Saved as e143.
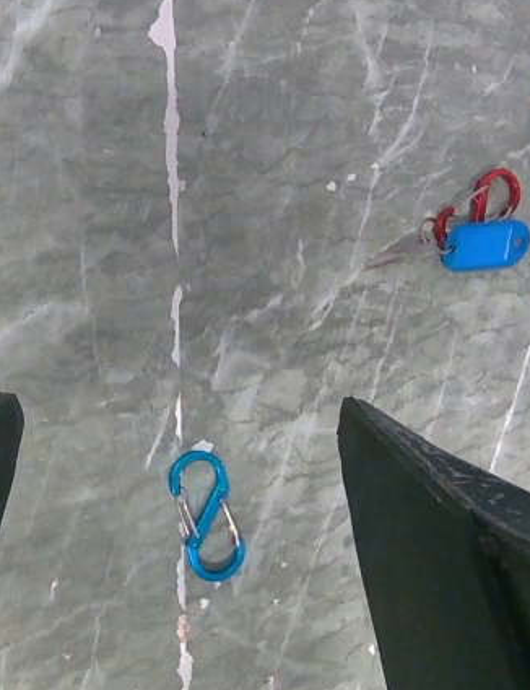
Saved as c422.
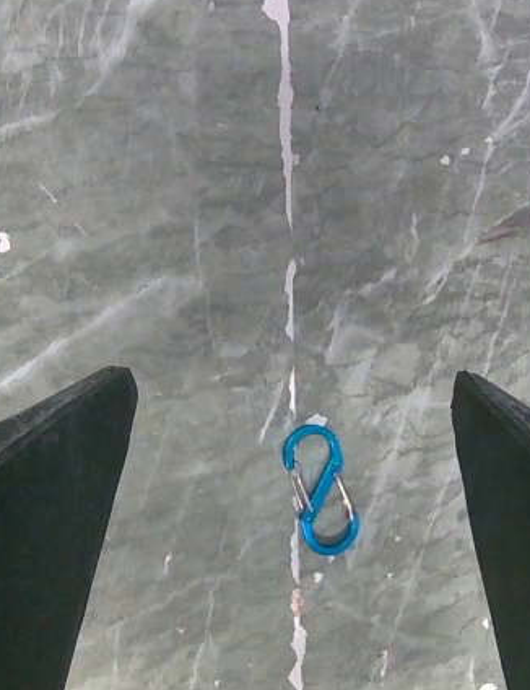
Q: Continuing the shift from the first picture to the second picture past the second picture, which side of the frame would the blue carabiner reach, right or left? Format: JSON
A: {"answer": "right"}
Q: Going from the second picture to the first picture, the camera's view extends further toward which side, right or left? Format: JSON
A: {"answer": "right"}
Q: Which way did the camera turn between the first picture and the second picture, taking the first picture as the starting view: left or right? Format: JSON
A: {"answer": "left"}
